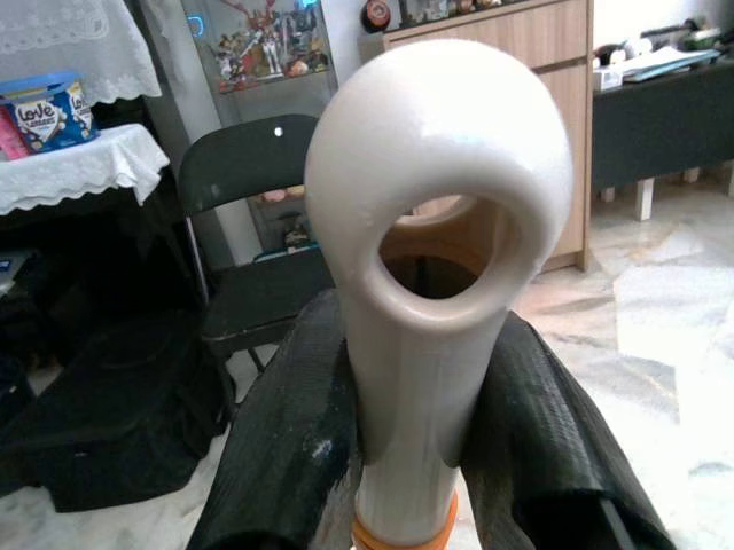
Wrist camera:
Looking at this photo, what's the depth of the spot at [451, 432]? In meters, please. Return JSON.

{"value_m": 0.072}

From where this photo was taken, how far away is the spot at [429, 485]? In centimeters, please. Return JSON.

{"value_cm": 8.2}

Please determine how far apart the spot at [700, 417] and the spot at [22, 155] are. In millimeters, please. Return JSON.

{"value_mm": 1667}

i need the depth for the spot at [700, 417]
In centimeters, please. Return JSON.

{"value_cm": 98.6}

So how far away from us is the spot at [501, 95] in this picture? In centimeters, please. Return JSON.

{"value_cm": 7.0}

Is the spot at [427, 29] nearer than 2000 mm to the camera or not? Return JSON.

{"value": true}

